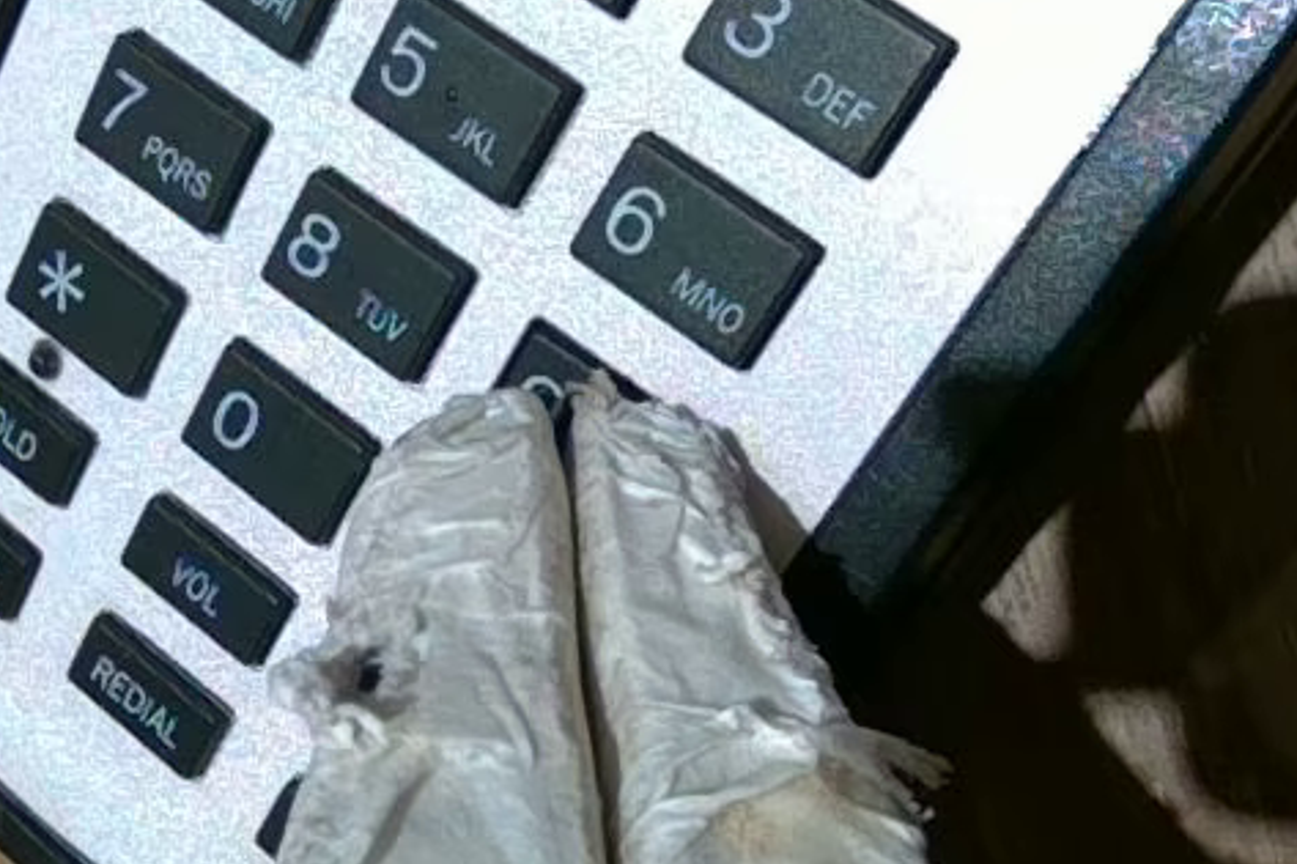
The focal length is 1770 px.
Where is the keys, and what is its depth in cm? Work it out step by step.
Pixel: (451, 83)
Endpoints: (379, 38), (546, 149)
Span in pixels = √((546 - 379)² + (149 - 38)²) = 201 px
Real span ≈ 1.4 cm
Depth = focal length · real span / span in pixels = 1770 · 1.4 / 201 = 12.3 cm
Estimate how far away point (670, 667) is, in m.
0.095
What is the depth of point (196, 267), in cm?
13.3
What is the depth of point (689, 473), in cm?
11.1
